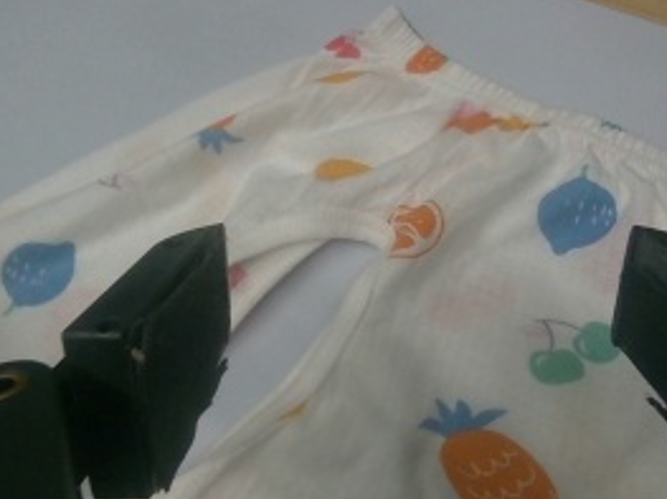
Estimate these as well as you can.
The estimated depth of the pants seen at (440, 257) from the camera is 19 cm.
The estimated depth of the spot at (51, 234) from the camera is 23 cm.
The estimated depth of the spot at (523, 18) from the camera is 28 cm.
The estimated depth of the spot at (125, 254) from the camera is 22 cm.
The estimated depth of the spot at (333, 158) from the camera is 22 cm.
The estimated depth of the spot at (376, 459) from the camera is 16 cm.
